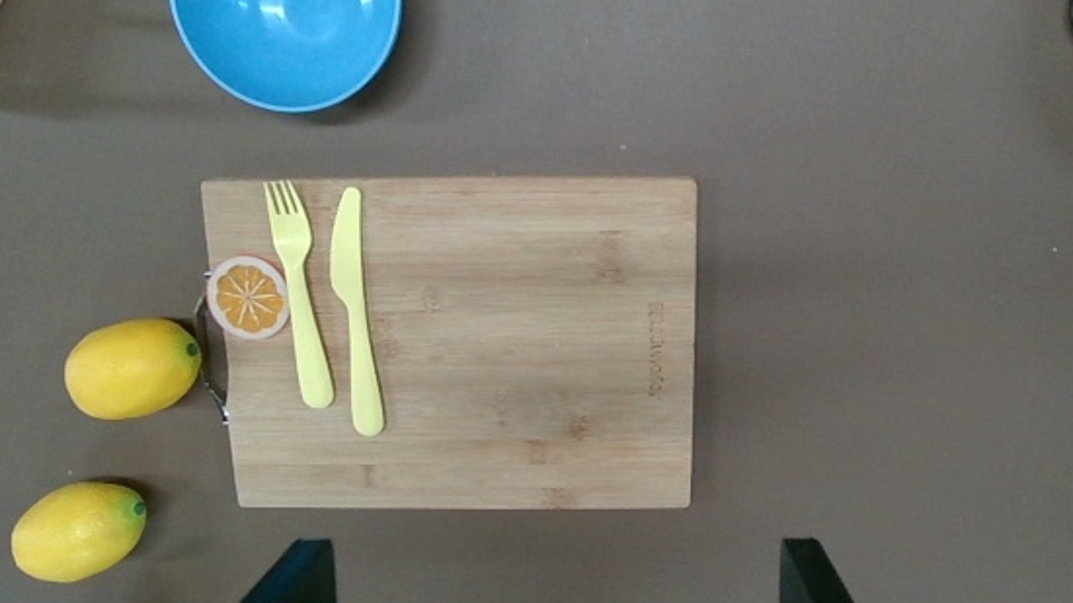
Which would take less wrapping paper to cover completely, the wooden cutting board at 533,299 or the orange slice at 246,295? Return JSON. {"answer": "the orange slice"}
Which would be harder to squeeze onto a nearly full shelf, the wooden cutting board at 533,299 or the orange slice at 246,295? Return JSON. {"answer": "the wooden cutting board"}
